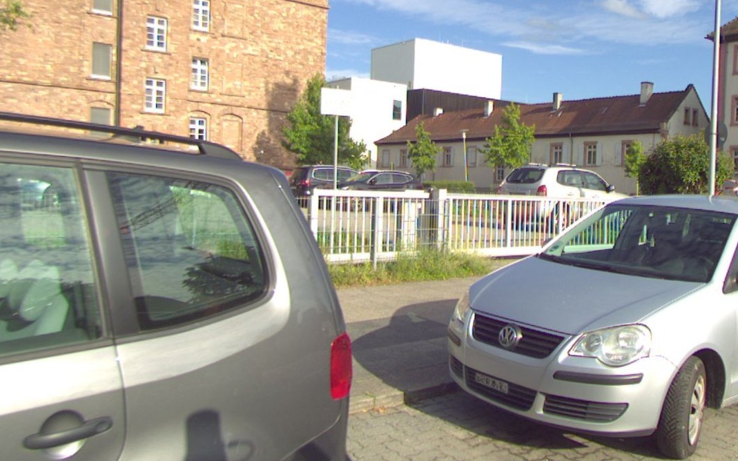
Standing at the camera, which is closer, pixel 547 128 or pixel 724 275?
pixel 724 275

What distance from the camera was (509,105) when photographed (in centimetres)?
5449

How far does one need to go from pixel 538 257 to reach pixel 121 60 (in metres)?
41.9

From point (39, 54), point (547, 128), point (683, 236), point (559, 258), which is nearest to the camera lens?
point (559, 258)

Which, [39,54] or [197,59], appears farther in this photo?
[197,59]

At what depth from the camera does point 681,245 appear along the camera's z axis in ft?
18.0

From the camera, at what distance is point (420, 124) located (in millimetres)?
64391

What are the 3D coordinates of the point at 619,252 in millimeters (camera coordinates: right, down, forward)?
(2124, 177, 5682)

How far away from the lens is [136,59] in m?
42.7

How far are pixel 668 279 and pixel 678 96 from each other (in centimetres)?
5205

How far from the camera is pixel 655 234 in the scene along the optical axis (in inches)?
221

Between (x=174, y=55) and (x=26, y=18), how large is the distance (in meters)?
38.8

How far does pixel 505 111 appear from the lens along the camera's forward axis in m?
54.8

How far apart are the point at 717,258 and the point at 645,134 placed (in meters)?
49.8

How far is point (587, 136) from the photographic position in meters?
54.5

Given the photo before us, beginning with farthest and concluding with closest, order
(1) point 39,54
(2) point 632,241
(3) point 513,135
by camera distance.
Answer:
(3) point 513,135
(1) point 39,54
(2) point 632,241

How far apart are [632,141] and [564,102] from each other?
10.2m

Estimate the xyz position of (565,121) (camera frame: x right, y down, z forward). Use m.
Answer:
(16.85, -8.94, 57.44)

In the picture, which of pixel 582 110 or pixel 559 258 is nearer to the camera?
pixel 559 258

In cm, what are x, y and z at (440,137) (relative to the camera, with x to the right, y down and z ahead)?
(740, -914, 6933)

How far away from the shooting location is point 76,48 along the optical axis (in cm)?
4134

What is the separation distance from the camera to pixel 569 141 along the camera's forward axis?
56004 millimetres

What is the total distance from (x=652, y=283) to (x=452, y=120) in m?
68.5
